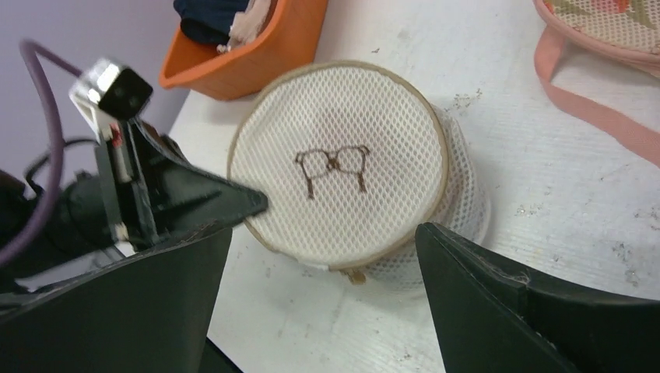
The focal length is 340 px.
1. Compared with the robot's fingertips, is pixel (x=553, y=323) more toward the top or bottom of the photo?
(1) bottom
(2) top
(1)
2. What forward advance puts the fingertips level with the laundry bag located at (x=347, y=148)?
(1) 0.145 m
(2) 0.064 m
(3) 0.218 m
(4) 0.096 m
(4)
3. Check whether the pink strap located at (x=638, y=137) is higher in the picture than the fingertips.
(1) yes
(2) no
(1)
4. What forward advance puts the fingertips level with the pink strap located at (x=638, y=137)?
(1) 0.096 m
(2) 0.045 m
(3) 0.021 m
(1)
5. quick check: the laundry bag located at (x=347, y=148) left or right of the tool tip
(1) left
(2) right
(2)
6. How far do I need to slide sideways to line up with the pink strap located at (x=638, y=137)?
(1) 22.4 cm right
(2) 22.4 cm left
(1)
